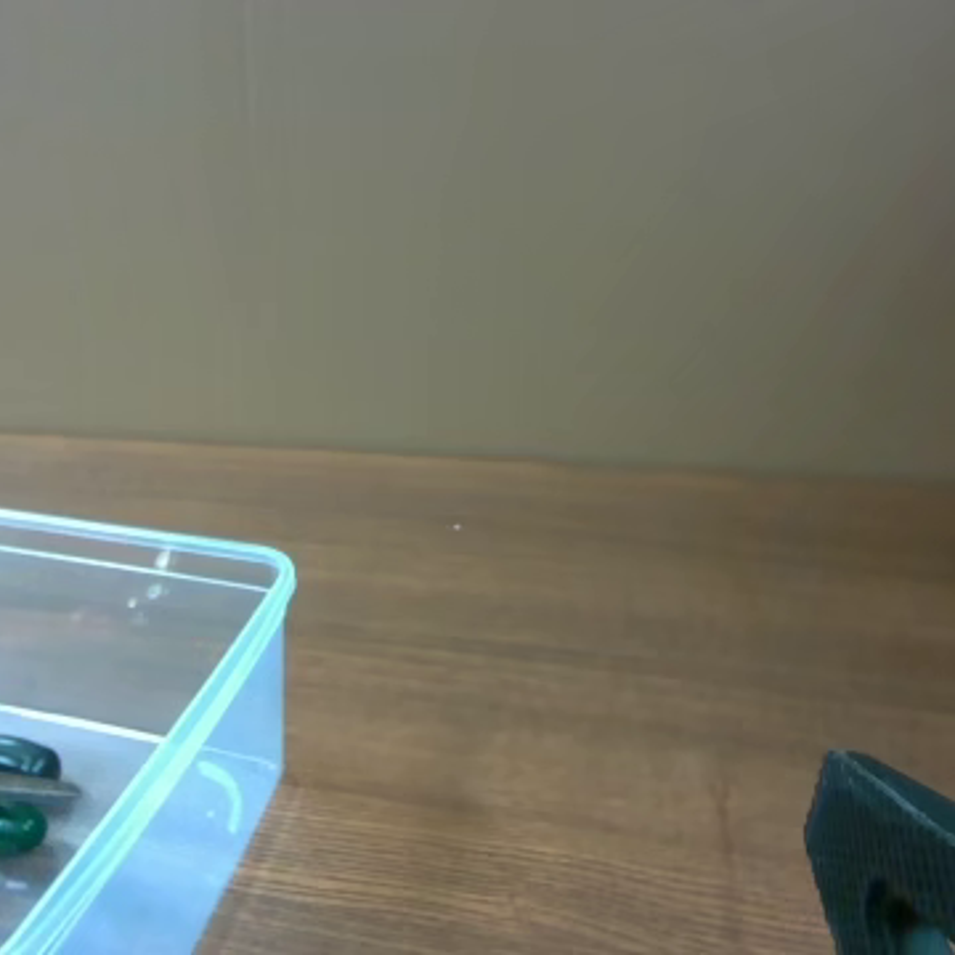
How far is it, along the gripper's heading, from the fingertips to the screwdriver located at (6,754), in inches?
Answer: roughly 7.6 inches
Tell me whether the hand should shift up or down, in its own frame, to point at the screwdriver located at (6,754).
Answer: down
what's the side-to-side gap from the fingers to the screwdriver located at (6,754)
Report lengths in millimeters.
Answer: left: 158 millimeters
